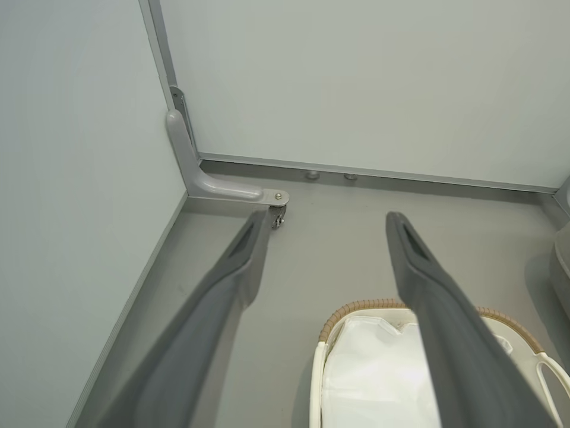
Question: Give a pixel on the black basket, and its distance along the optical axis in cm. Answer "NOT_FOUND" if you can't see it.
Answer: NOT_FOUND

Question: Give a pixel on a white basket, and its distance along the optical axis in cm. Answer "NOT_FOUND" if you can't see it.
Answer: (319, 351), 33 cm

